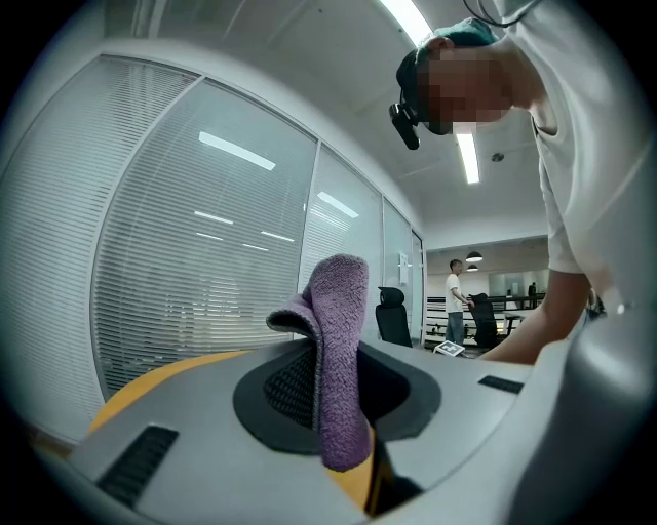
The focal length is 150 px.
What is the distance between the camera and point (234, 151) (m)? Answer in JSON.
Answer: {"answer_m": 0.725}
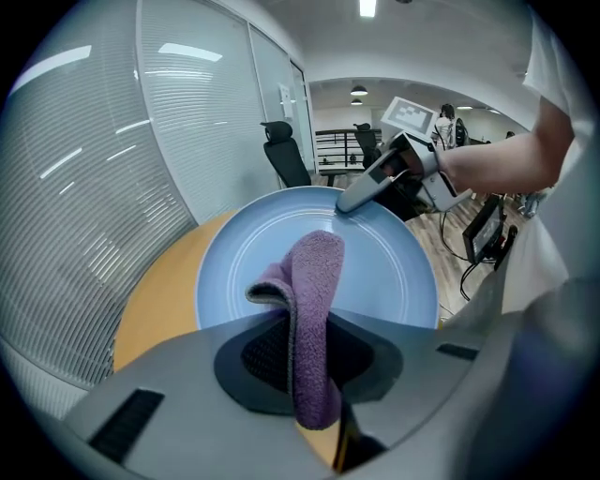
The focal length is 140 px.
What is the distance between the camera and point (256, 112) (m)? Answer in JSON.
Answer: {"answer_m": 1.023}
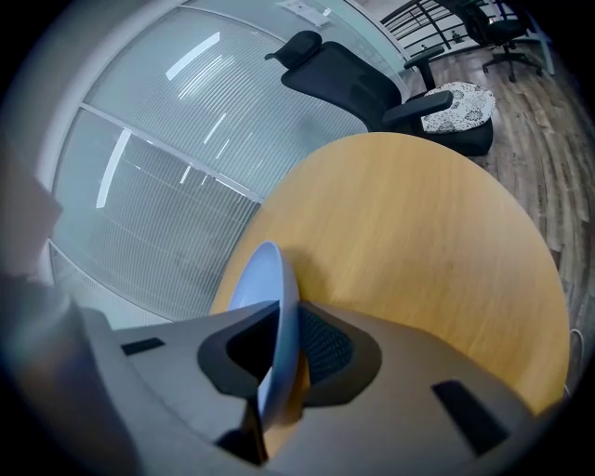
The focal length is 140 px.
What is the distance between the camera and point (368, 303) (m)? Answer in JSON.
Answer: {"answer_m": 0.085}
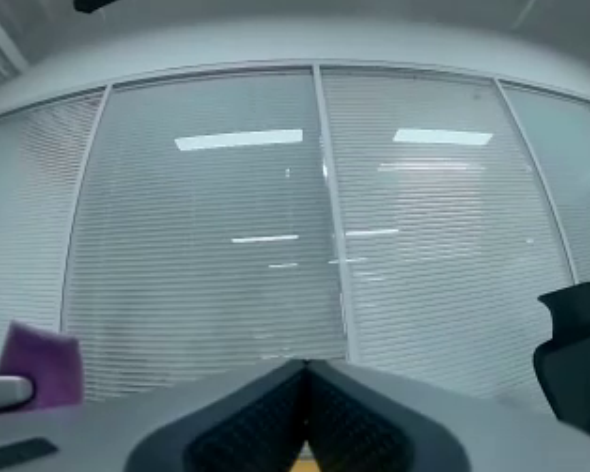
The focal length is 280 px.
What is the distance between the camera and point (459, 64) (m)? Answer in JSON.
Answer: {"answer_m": 1.362}
